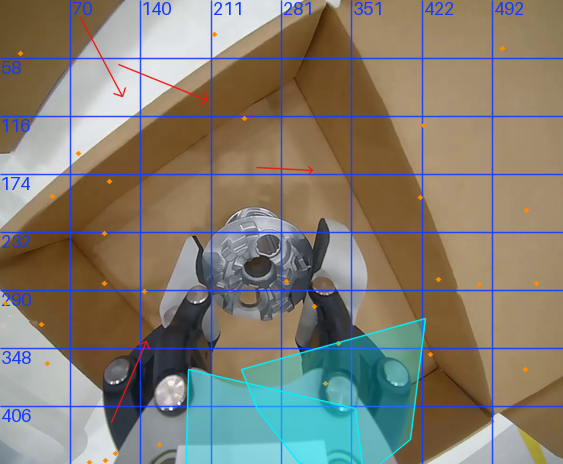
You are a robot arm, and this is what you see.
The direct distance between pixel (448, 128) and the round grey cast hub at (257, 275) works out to 11.2 cm.
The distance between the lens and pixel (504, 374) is 15.3 cm.
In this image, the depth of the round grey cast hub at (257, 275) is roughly 11.2 cm.
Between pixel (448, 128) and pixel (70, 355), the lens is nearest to pixel (448, 128).
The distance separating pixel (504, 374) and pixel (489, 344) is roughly 3.6 cm.
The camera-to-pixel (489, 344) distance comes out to 14.4 cm.
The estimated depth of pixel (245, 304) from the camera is 11.7 cm.
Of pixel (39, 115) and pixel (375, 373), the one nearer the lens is pixel (375, 373).
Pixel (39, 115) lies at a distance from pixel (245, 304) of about 19.6 cm.
